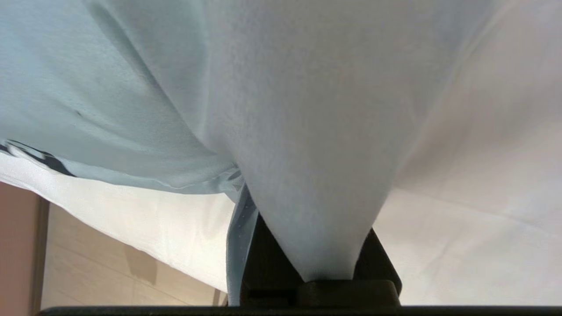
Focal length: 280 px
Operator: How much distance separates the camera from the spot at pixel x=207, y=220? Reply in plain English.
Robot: The camera's distance to the spot at pixel x=207, y=220 comes out to 8.8 inches.
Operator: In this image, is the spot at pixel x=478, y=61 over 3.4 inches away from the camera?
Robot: Yes
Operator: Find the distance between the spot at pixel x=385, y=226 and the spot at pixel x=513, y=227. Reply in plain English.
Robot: The Euclidean distance from the spot at pixel x=385, y=226 to the spot at pixel x=513, y=227 measures 2.6 inches.
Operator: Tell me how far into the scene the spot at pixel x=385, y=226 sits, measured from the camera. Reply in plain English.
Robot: From the viewpoint of this photo, the spot at pixel x=385, y=226 is 7.0 inches away.
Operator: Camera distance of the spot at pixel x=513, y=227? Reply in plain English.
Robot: The camera sees the spot at pixel x=513, y=227 at a depth of 6.1 inches.
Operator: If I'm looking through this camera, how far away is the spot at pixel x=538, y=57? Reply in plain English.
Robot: From where the picture was taken, the spot at pixel x=538, y=57 is about 5.7 inches away.
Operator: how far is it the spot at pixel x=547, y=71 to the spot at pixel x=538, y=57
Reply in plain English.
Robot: Straight-line distance, the spot at pixel x=547, y=71 to the spot at pixel x=538, y=57: 0.3 inches.
